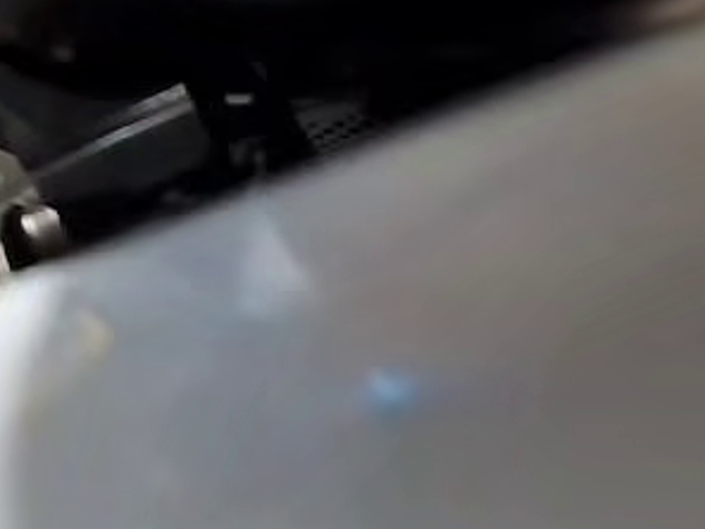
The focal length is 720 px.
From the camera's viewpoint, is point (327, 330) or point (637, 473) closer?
point (637, 473)

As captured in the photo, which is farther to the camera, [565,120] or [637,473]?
[565,120]

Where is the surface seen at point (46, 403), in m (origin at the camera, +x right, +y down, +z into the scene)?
(-0.050, 0.023, 0.121)

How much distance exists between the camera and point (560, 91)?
127 millimetres

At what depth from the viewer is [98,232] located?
13.7cm

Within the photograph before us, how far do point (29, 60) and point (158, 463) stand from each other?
0.069 metres

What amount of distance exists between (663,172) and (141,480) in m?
0.099

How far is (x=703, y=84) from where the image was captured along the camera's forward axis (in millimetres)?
131

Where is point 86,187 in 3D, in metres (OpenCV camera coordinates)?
(-0.046, -0.013, 0.134)

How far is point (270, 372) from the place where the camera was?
0.373 ft

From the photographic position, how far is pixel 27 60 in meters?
0.128

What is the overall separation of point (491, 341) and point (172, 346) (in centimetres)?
5.2

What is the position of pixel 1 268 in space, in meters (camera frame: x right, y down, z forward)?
(-0.063, 0.001, 0.138)

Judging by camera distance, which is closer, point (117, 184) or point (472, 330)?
point (472, 330)

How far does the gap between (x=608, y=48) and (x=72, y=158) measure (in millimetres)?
90

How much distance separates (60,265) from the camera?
0.445 feet

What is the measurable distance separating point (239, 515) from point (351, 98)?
0.068 meters

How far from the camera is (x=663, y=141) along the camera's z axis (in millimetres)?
126

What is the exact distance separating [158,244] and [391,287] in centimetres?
4.3

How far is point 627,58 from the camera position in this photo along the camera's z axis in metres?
0.126

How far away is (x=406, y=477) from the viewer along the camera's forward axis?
99 millimetres
